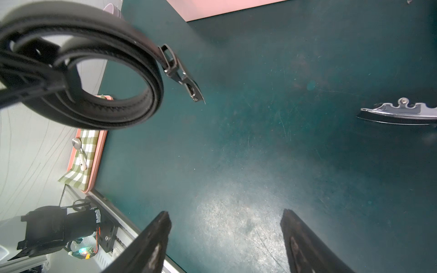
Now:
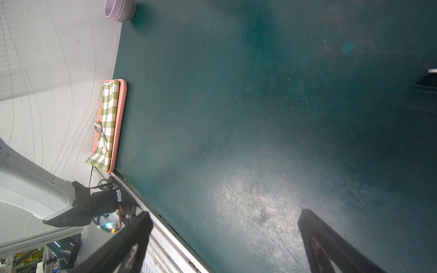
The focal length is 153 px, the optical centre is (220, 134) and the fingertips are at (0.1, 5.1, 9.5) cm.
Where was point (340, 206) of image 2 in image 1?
[311, 212]
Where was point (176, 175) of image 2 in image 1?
[164, 192]
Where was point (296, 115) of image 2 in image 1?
[275, 136]
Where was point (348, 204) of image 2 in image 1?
[317, 209]
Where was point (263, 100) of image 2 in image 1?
[248, 122]
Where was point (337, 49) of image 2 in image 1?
[304, 86]
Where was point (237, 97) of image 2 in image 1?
[225, 119]
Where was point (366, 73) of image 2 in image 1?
[325, 105]
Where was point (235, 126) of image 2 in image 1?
[223, 145]
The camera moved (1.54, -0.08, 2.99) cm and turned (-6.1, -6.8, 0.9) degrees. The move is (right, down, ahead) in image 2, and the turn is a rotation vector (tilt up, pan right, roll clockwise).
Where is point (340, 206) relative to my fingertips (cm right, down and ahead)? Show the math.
Same point in image 1: (311, 212)
Lens distortion: small, but non-square pixels can throw off triangulation
Estimated depth ≈ 16.5 cm
Right of the camera ≈ 12.8 cm
Down from the camera ≈ 7.3 cm
Offset = (right, down, depth) - fingertips = (12.8, 7.3, 16.5) - (0.1, 5.1, 9.5) = (12.7, 2.2, 7.0) cm
Between the fingers? no
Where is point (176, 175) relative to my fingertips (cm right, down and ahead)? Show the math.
Same point in image 1: (164, 192)
Lens distortion: small
With the camera's turn undone = (164, 192) rotated by (6.1, 6.8, -0.9) degrees = (186, 173)
Shift in x = 186 - 176 = 10 px
Pixels from centre = 186 - 220 = -34 px
Depth = (focal length * move right - pixels from centre * move ahead) / shift = (153 * 1.54 - (-34) * 2.99) / 10 = (235.62 - (-101.66)) / 10 = 337.28 / 10 = 33.7 cm
Right of the camera ≈ -9.8 cm
Down from the camera ≈ 8.5 cm
Offset = (right, down, depth) - fingertips = (-9.8, 8.5, 33.7) - (0.1, 5.1, 9.5) = (-9.9, 3.4, 24.2) cm
Between the fingers? no
